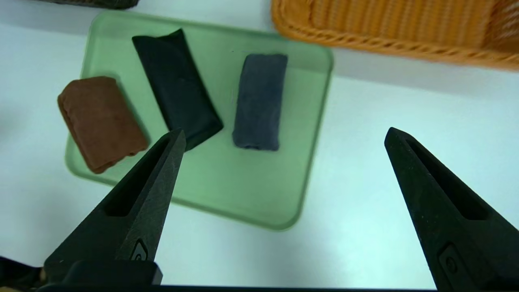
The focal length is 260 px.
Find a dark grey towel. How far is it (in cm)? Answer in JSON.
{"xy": [262, 79], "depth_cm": 33.3}
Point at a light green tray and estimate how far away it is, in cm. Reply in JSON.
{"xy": [240, 183], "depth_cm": 38.5}
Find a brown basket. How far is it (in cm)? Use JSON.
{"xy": [462, 31], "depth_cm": 33.6}
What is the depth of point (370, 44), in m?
0.28
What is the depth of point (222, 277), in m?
0.39
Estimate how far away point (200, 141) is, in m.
0.38
